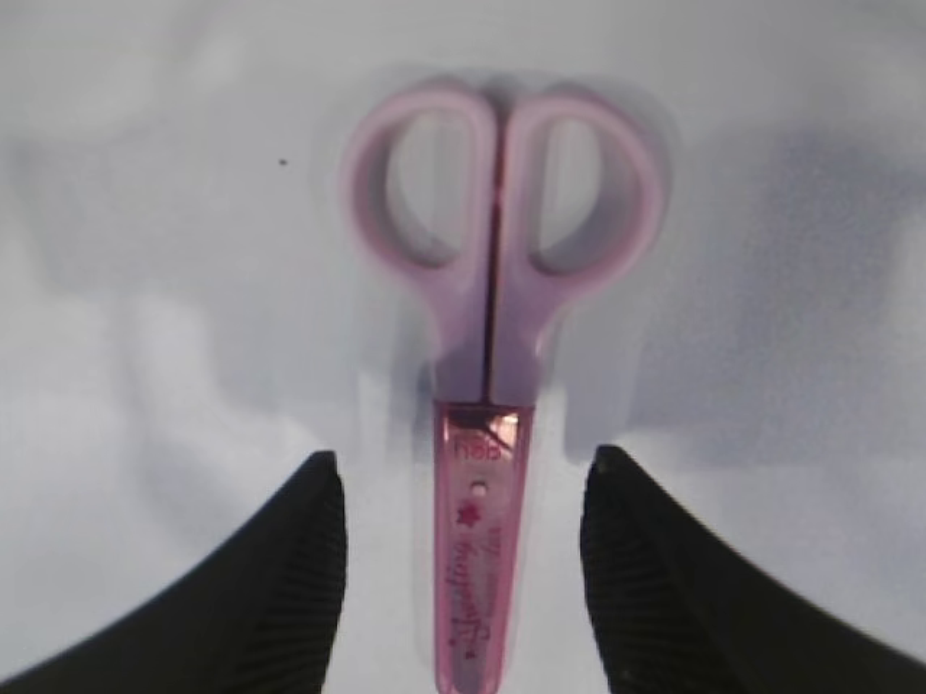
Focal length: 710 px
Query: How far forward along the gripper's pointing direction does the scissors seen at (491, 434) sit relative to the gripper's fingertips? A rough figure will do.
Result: Roughly 1 centimetre ahead of the tips.
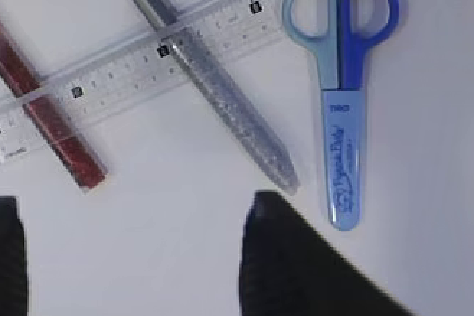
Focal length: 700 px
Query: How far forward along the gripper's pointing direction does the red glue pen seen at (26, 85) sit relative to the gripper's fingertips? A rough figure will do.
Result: Roughly 24 centimetres ahead of the tips.
